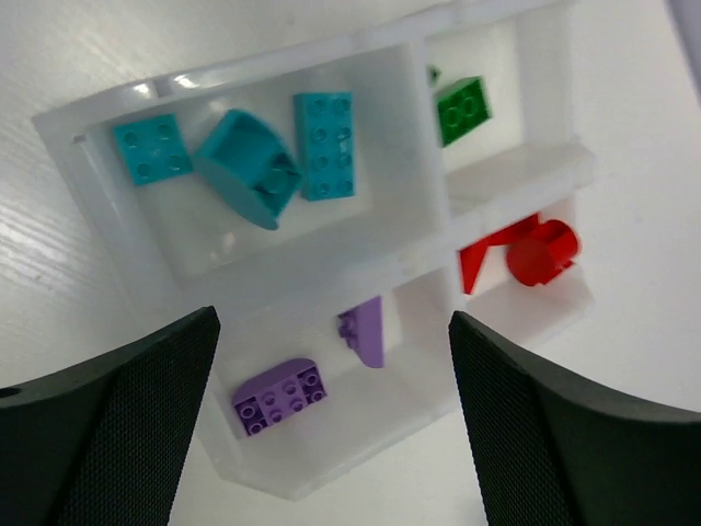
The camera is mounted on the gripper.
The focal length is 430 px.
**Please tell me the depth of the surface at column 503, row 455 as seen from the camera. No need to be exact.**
approximately 0.10 meters

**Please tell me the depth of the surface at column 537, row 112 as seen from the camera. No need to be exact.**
approximately 0.34 meters

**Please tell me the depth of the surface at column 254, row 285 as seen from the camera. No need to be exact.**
approximately 0.25 meters

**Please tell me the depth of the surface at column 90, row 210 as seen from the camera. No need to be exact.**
approximately 0.21 meters

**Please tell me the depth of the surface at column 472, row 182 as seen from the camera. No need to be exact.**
approximately 0.32 meters

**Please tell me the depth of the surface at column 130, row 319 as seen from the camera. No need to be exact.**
approximately 0.26 meters

